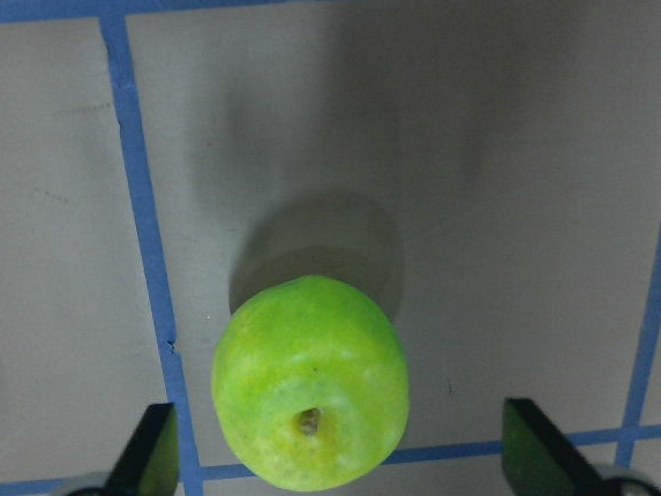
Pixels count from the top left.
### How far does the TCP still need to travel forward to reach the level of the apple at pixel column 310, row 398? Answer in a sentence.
The forward offset of the apple at pixel column 310, row 398 from the gripper's fingertips along the approach axis is 0.033 metres.

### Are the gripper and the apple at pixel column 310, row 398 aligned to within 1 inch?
Yes.

